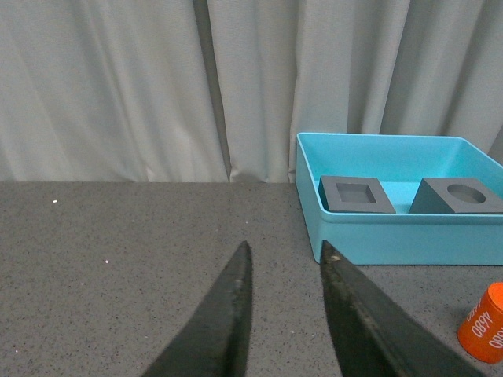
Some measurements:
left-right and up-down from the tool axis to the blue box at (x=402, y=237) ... 19.2 cm right, then 19.2 cm down
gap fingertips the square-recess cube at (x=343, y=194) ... 39.6 cm
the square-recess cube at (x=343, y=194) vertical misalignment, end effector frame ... 17.3 cm down
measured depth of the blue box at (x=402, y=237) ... 41.5 cm
